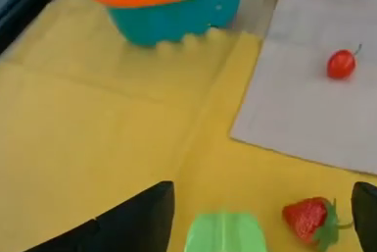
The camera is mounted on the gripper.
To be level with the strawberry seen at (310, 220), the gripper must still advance 8 centimeters.
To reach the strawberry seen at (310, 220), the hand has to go right.
